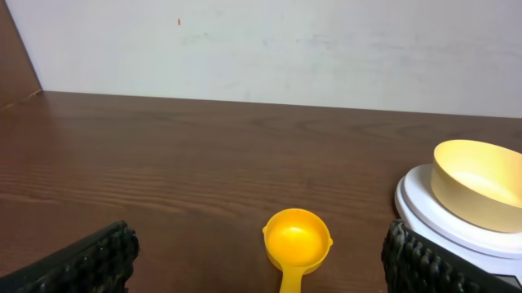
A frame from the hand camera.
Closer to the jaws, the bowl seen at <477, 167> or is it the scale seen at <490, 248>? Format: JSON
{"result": "scale"}
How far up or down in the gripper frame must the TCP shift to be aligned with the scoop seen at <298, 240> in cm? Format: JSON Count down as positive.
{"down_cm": 14.1}
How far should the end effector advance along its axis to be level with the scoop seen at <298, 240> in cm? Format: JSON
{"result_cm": 13.8}
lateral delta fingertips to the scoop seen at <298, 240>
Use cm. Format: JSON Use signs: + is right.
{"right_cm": 3.7}
